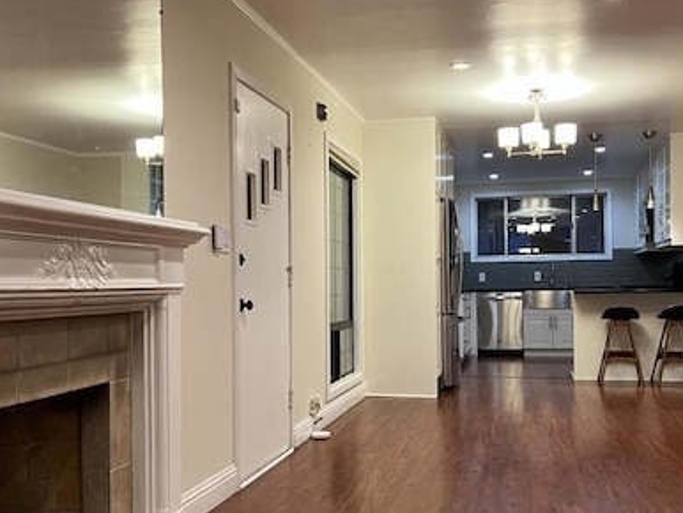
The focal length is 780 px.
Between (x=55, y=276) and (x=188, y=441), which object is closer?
(x=55, y=276)

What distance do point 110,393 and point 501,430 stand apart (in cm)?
317

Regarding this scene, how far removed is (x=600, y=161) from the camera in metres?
9.22

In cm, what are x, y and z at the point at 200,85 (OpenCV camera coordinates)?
(-60, -72, 338)

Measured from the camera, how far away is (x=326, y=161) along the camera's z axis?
544 cm

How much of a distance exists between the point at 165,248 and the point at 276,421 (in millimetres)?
1844

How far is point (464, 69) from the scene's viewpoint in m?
5.07

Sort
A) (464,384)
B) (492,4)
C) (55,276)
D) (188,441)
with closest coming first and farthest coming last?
1. (55,276)
2. (188,441)
3. (492,4)
4. (464,384)

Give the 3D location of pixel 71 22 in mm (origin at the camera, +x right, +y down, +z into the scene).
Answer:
(-819, -711, 2433)

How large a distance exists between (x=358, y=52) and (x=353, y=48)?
2.9 inches

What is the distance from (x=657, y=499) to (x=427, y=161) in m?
3.71

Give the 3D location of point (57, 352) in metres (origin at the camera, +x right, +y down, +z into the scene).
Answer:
(-0.82, 0.28, 2.28)

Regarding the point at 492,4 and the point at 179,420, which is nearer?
the point at 179,420

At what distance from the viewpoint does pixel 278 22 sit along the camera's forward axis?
415 centimetres

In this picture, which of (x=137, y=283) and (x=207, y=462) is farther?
(x=207, y=462)

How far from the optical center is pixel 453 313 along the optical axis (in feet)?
23.6

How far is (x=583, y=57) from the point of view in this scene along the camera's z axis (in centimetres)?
479

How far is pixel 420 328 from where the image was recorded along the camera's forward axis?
6.48m

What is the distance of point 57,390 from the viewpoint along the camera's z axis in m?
2.28

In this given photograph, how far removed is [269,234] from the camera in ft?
13.9

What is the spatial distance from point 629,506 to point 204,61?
266 cm

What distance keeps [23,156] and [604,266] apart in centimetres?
974

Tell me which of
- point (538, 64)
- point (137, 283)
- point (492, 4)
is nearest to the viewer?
point (137, 283)
